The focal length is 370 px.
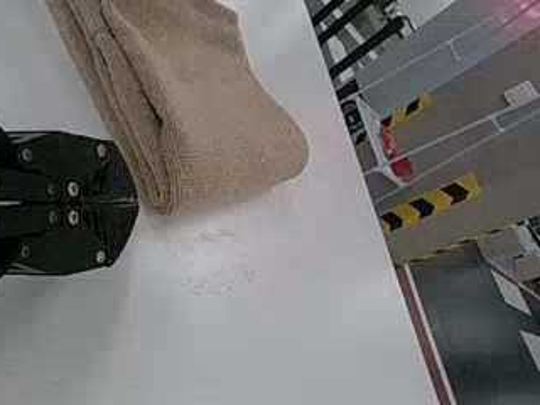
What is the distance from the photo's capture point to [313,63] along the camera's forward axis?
65.4 centimetres

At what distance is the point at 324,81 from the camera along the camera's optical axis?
0.649 metres

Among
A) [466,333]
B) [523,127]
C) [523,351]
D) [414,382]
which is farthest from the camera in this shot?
[523,351]

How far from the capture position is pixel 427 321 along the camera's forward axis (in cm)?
289.4

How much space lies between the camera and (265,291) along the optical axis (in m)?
0.297

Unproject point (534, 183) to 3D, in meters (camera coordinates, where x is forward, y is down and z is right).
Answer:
(1.980, -0.104, 1.409)

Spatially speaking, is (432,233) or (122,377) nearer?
(122,377)

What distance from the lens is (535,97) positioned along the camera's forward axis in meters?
1.760

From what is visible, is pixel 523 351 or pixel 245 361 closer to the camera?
pixel 245 361

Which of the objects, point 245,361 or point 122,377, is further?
point 245,361

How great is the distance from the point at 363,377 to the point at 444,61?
2346 millimetres

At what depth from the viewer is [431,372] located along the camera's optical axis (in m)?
2.548

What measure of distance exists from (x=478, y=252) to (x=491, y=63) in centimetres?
453.8

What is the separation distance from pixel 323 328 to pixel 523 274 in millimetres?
8347

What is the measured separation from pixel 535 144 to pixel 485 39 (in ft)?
2.343

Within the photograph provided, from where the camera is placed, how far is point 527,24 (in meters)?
1.989

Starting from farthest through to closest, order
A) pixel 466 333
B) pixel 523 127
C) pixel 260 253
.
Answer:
1. pixel 466 333
2. pixel 523 127
3. pixel 260 253

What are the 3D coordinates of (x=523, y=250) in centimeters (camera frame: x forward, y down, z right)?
(606.7, 78.9, 415.1)

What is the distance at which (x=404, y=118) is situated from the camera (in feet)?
7.646

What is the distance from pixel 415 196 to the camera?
2.119 m

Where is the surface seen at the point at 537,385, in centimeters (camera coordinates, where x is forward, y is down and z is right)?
(465.6, 229.6, 334.6)

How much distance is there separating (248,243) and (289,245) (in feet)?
0.182

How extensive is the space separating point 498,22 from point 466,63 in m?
0.247
